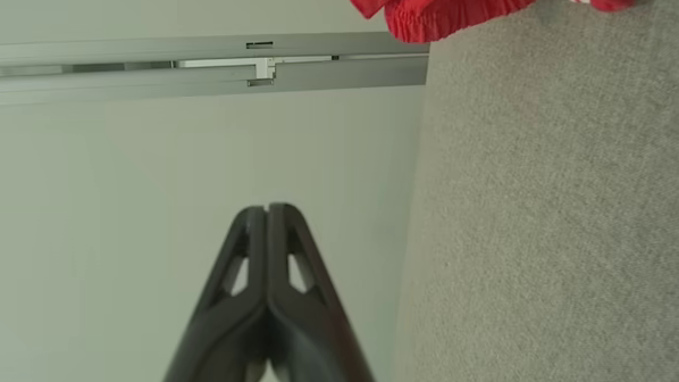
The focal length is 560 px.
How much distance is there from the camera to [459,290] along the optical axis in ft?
1.187

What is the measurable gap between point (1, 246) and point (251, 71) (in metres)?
0.427

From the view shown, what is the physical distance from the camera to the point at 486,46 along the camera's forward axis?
31.0 centimetres

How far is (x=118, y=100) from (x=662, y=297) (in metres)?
0.630

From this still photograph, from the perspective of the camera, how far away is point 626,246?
0.693 feet

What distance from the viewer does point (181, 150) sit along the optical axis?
71.9 cm

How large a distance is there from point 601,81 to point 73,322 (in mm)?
787

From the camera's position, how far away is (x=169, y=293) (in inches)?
31.54

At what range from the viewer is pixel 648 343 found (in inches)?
7.99

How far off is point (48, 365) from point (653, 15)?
2.903ft

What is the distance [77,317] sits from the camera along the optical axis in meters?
0.786

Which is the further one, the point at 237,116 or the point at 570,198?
the point at 237,116

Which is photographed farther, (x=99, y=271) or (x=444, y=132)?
(x=99, y=271)

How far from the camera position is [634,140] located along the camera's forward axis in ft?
0.670

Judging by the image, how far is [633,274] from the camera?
8.22 inches

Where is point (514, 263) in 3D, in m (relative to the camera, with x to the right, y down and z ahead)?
(0.083, 0.034, 0.286)

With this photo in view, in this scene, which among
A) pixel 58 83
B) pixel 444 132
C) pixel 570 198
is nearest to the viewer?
pixel 570 198

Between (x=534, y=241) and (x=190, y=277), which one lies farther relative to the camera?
(x=190, y=277)

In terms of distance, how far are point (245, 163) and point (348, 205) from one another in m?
0.159

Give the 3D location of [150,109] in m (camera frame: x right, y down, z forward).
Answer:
(-0.242, -0.105, 0.689)

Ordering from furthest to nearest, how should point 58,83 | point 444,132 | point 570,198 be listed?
point 58,83 → point 444,132 → point 570,198

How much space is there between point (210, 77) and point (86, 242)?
0.964 ft

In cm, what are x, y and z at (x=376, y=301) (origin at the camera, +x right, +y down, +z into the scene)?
(5.4, 16.9, 88.0)
